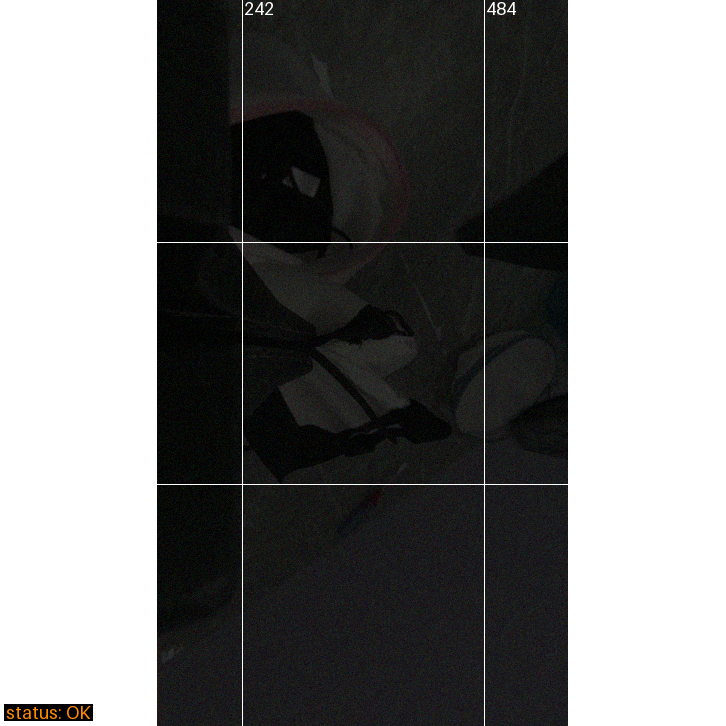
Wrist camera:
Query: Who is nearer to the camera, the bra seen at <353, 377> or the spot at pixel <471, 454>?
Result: bra seen at <353, 377>
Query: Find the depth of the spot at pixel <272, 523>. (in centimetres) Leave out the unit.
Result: 62.5
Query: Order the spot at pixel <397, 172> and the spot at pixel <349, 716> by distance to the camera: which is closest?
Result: spot at pixel <397, 172>
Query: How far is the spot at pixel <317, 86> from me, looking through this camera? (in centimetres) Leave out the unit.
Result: 25.6
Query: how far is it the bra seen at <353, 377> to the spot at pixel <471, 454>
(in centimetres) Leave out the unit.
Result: 64.1
